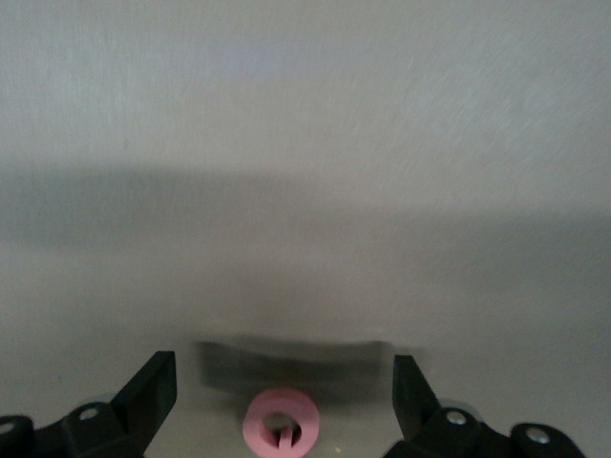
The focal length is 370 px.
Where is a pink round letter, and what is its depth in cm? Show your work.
Location: (253, 432)
Endpoints: (243, 422), (319, 422)
Span in pixels = 319 − 243 = 76 px
Actual span ≈ 3.3 cm
Depth = focal length × actual span ÷ span in pixels = 370 × 3.3 ÷ 76 = 16.1 cm
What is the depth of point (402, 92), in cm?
13.7
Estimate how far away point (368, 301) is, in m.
0.154
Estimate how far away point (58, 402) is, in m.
0.165
